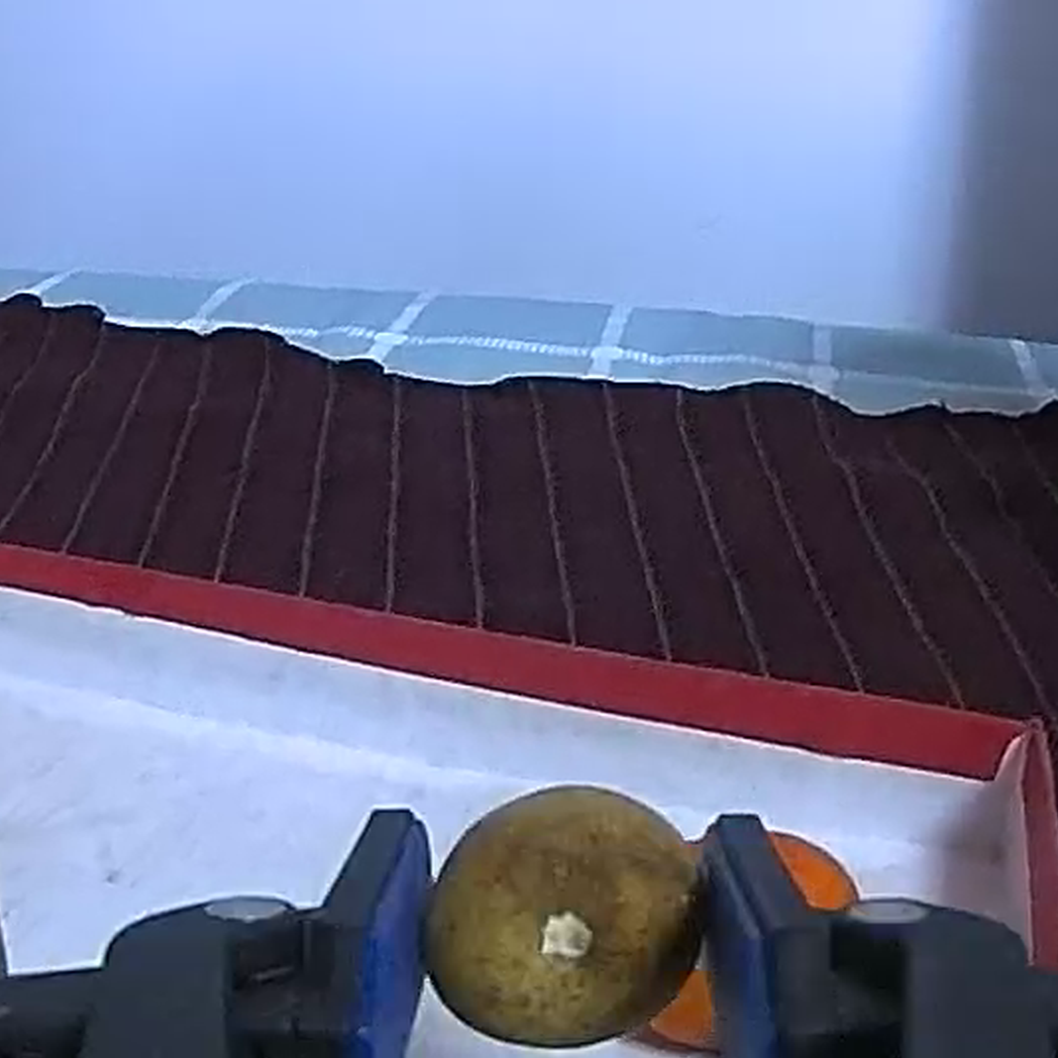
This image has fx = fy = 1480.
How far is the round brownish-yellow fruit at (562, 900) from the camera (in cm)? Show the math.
Actual size ≈ 2.4 cm
Opposite edges: (562, 787), (562, 1047)
Apparent size = 1047 - 787 = 260 px
Depth = focal length * actual size / apparent size = 1480 * 2.4 / 260 = 13.7 cm
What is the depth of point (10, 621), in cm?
34.9
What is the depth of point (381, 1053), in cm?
10.1
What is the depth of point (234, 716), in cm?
34.1
